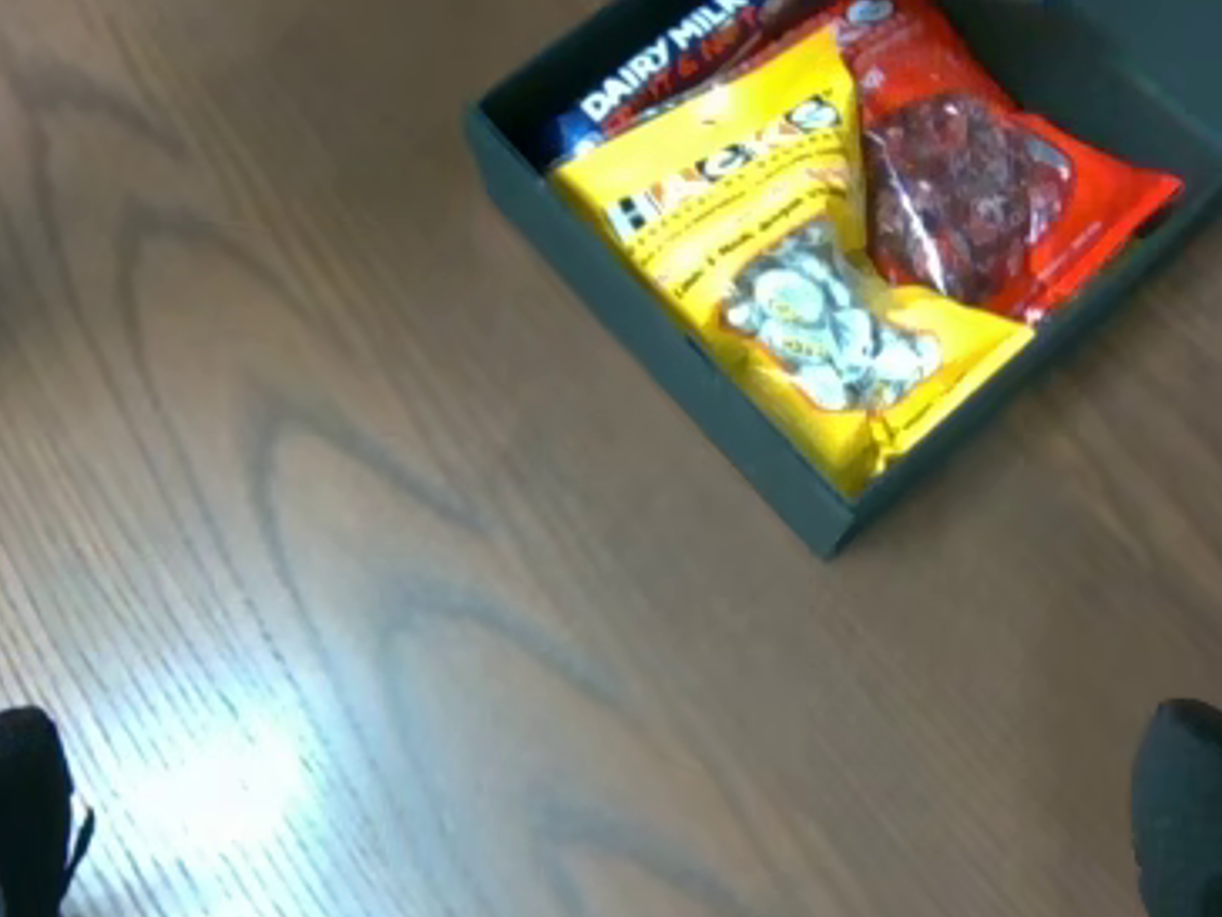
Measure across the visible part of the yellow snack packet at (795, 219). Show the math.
True size: about 14.0 cm
Edge pixels: (688, 99), (956, 400)
Apparent size = sqrt((956 - 688)^2 + (400 - 99)^2) = 403 px
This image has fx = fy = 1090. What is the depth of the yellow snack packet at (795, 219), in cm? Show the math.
Depth = focal length * true size / apparent size = 1090 * 14.0 / 403 = 37.9 cm
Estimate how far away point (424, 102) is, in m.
0.49
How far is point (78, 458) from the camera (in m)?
0.44
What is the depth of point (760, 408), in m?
0.35
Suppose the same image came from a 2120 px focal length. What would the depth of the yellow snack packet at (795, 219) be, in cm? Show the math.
Depth = focal length * true size / apparent size = 2120 * 14.0 / 403 = 73.6 cm
